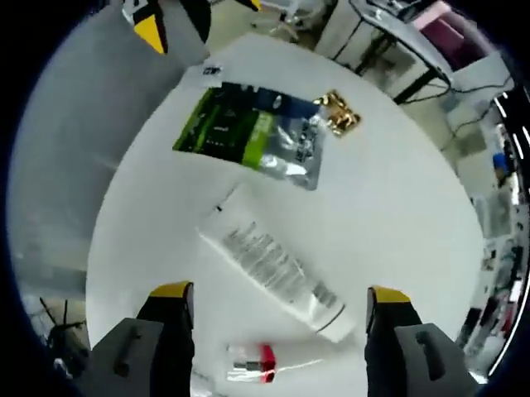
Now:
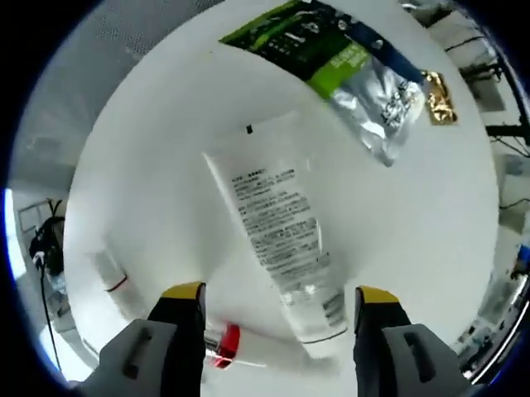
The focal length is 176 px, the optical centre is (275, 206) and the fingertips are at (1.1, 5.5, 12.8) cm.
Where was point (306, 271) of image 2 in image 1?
[289, 276]
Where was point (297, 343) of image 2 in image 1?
[317, 335]
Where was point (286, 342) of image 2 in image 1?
[311, 341]
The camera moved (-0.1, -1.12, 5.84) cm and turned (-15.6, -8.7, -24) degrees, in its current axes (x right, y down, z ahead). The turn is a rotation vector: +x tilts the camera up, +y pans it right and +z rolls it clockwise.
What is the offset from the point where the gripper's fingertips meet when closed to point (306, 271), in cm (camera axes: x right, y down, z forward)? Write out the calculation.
Same point in image 1: (289, 276)
Lens distortion: small
Corrected for the turn = (289, 276) rotated by (15.6, 8.7, 24) degrees = (295, 231)
Disparity in y = 231 - 271 = -40 px
Pixels from centre = 231 - 206 = 25 px
Depth = (focal length * move down - pixels from centre * move ahead) / disparity = (176 * (-1.12) - 25 * 5.84) / (-40) = (-197.12 - 146) / (-40) = -343.12 / (-40) = 8.6 cm
Right of the camera: about 1.6 cm
Down from the camera: about 3.4 cm
From the fingertips = (right, down, depth) - fingertips = (1.6, 3.4, 8.6) - (1.1, 5.5, 12.8) = (0.5, -2.1, -4.2) cm
Between the fingers? no
